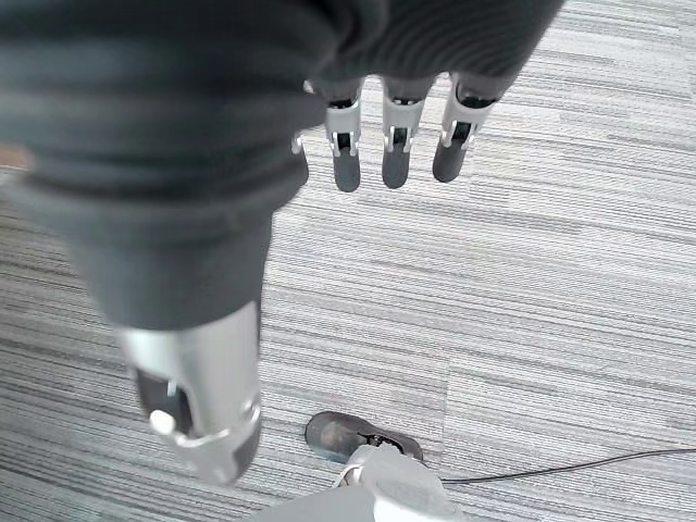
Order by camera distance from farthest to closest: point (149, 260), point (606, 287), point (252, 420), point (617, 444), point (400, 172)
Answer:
point (606, 287), point (617, 444), point (400, 172), point (252, 420), point (149, 260)

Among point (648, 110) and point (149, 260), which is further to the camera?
point (648, 110)

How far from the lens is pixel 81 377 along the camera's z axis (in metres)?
0.541

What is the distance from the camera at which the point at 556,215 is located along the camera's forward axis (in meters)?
0.582

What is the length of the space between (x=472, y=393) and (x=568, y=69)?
647mm

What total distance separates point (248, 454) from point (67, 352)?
61.3 centimetres

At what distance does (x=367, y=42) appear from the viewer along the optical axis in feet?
0.228

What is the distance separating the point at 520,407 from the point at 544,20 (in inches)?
21.19

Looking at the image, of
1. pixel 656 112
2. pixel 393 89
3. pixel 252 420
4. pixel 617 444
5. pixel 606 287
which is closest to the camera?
pixel 252 420

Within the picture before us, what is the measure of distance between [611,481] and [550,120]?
0.592 meters

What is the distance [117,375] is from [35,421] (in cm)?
14.0

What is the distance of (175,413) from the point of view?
79mm

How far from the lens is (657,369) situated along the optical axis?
1.640 ft

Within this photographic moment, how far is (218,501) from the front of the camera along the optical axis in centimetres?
48.5

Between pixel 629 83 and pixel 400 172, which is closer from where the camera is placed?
pixel 400 172

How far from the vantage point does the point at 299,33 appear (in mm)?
54

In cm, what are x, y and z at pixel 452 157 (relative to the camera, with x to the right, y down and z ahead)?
(5.9, -5.9, 16.8)

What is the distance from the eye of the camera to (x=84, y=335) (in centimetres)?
56.2

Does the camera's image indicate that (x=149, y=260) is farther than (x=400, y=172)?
No

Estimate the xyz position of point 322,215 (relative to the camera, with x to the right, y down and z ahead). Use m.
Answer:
(-0.018, -0.111, 0.606)

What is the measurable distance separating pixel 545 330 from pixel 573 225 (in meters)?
0.190

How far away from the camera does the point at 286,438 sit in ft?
1.651

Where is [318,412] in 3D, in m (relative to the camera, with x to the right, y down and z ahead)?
(-0.021, 0.199, 0.510)
